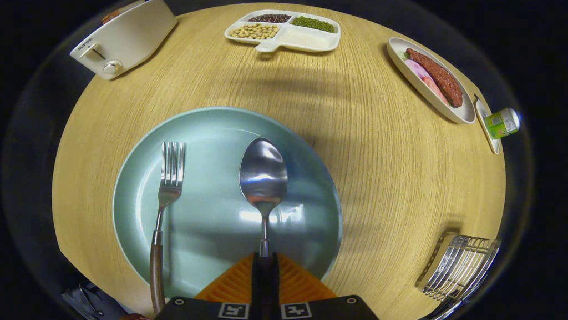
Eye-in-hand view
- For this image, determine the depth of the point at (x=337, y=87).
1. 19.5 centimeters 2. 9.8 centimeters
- 1.
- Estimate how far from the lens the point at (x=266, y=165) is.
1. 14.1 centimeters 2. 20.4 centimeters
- 1.
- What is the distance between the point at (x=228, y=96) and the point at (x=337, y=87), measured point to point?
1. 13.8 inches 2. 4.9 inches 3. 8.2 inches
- 2.
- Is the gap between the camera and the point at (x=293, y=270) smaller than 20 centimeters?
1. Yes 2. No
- 1.
